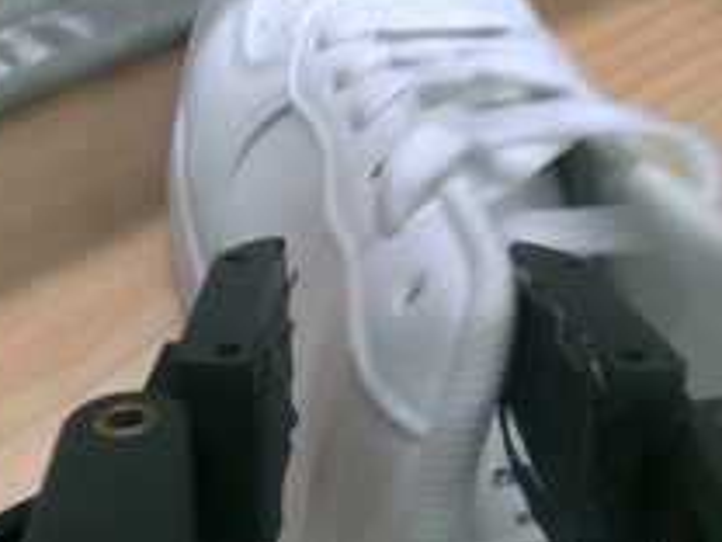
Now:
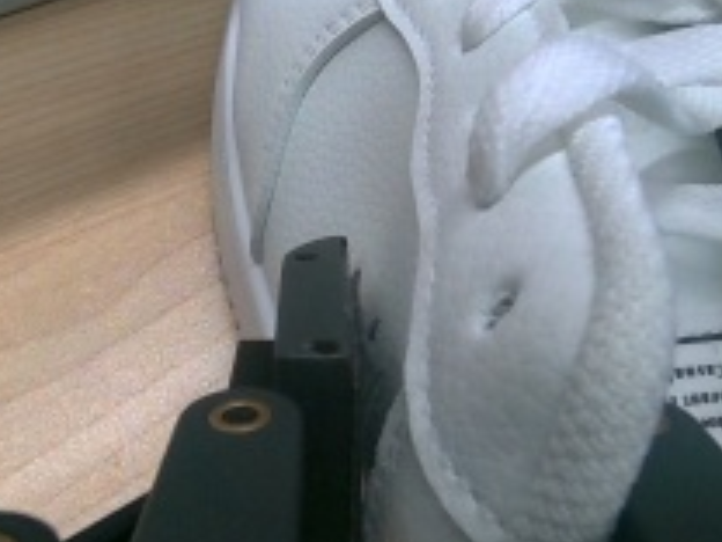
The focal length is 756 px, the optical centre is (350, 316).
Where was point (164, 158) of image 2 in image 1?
[130, 227]
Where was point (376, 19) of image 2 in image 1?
[287, 109]
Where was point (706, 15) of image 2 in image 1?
[520, 95]
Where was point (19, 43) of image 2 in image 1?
[0, 143]
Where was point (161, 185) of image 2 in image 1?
[129, 250]
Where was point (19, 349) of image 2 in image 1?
[21, 392]
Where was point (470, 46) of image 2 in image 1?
[359, 128]
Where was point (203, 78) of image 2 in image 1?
[157, 159]
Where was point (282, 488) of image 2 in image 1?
on the gripper
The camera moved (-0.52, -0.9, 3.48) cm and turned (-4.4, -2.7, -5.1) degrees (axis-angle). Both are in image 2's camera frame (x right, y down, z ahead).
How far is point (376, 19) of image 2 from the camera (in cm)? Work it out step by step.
Match in image 1: (287, 109)
Lens distortion: small
Corrected for the turn = (287, 109) rotated by (4.4, 2.7, 5.1) degrees = (343, 42)
Shift in x = 343 - 376 = -33 px
Pixels from centre = 343 - 350 = -7 px
Depth = (focal length * move right - pixels from centre * move ahead) / shift = (756 * (-0.52) - (-7) * 3.48) / (-33) = (-393.12 - (-24.36)) / (-33) = -368.76 / (-33) = 11.2 cm
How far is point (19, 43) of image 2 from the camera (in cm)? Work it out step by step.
Match in image 1: (0, 143)
Lens distortion: small
Corrected for the turn = (0, 143) rotated by (4.4, 2.7, 5.1) degrees = (54, 56)
Shift in x = 54 - 19 = 35 px
Pixels from centre = 54 - 350 = -296 px
Depth = (focal length * move right - pixels from centre * move ahead) / shift = (756 * (-0.52) - (-296) * 3.48) / 35 = (-393.12 - (-1030.08)) / 35 = 636.96 / 35 = 18.2 cm
